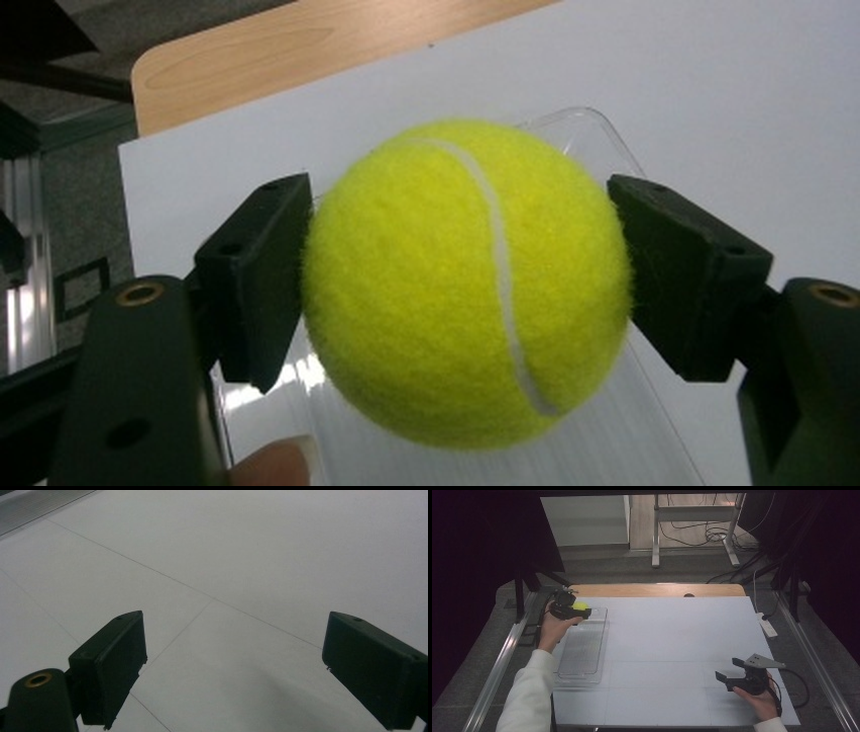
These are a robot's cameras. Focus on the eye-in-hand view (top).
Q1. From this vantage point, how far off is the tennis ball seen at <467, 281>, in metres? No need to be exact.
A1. 0.08

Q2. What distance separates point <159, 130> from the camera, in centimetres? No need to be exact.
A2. 30

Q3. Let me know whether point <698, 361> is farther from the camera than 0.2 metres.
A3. no

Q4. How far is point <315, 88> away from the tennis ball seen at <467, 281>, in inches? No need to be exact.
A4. 9

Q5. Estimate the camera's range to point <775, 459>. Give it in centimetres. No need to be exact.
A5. 7

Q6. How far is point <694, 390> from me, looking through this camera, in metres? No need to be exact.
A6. 0.20

